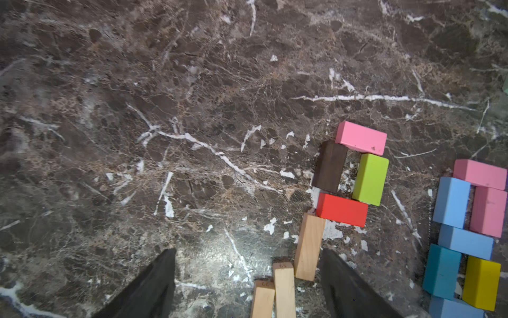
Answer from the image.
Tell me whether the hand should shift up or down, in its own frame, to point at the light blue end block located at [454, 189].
Down

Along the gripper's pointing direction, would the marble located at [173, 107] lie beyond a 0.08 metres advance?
Yep

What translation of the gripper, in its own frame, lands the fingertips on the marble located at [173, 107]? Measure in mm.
Left 100 millimetres, up 37 millimetres, forward 178 millimetres

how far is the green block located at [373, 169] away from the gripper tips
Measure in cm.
22.0 centimetres

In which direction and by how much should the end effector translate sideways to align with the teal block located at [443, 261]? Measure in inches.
Right 10.2 inches

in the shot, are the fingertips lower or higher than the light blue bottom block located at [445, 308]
Higher

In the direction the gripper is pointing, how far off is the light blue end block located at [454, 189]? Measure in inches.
5.3 inches

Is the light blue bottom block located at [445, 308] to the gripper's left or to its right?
Right

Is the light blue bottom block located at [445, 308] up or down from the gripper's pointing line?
Down

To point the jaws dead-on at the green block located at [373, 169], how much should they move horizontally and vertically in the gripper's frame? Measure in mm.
Right 166 millimetres, down 31 millimetres

